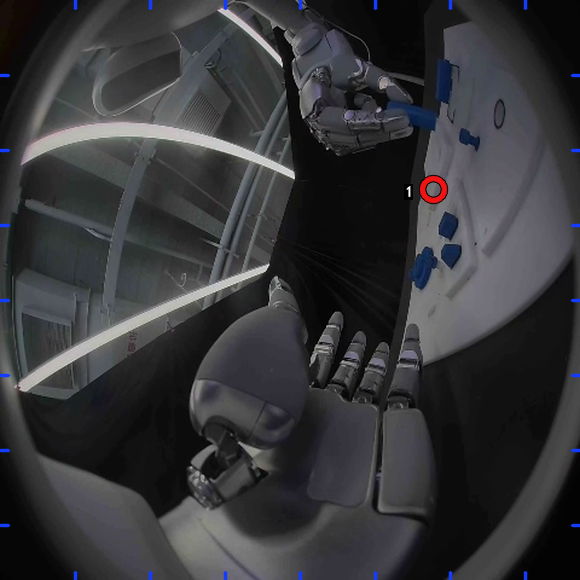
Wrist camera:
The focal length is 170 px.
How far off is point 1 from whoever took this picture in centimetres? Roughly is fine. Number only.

16

